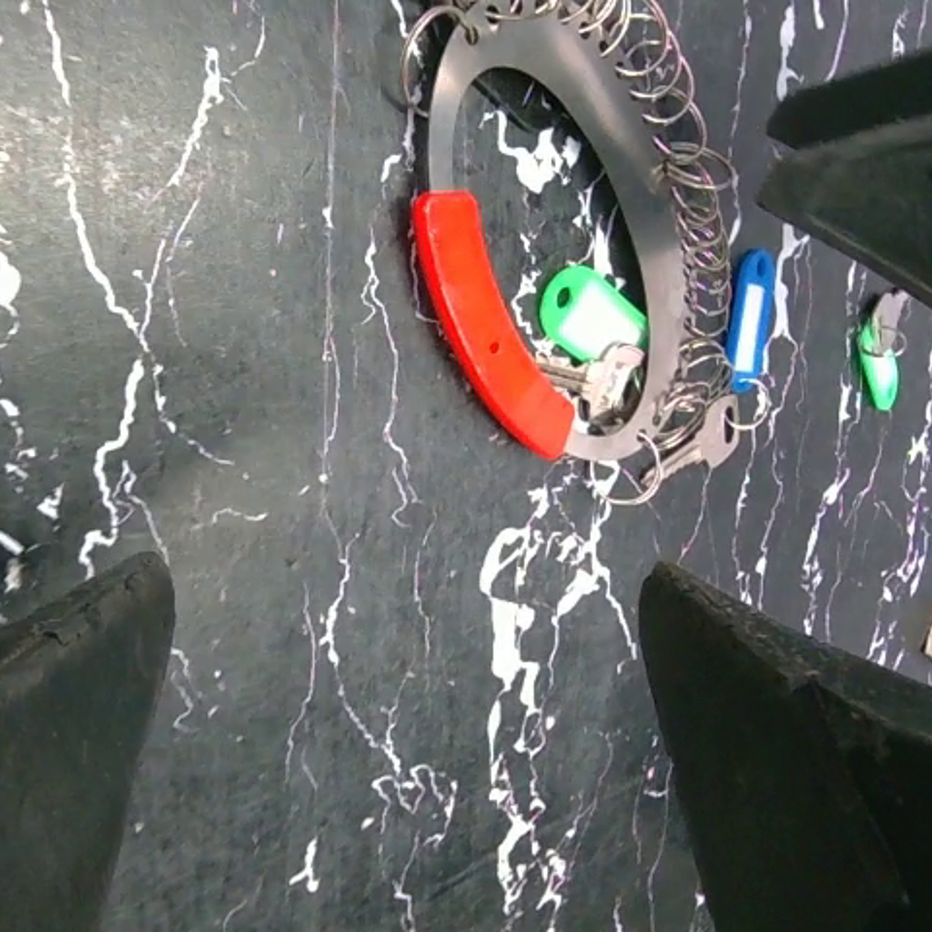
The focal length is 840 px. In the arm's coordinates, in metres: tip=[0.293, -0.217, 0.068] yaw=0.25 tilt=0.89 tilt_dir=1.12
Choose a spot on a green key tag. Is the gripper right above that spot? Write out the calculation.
Green key tag: pixel (587, 315)
Going straight down, the gripper lands at: (259, 509)
Gap right in the picture ≈ 0.104 m
Gap up in the picture ≈ 0.039 m
Picture right, in the arm's axes = (cos(yaw), sin(yaw)) = (cos(0.25), sin(0.25)) = (0.969, 0.247)
Picture up, in the arm's axes = (-sin(yaw), cos(yaw)) = (-0.247, 0.969)
Move = gap right · picture right + gap up · picture up = 0.104 · (0.969, 0.247) + 0.039 · (-0.247, 0.969) = (0.091, 0.063) m
Target = tip + move = (0.293, -0.217) + (0.091, 0.063) = (0.384, -0.154) m
Length of the move = √(0.091² + 0.063²) = 0.111 m
Lined up (within 0.02 m)? 0.111 ≥ 0.02, so no
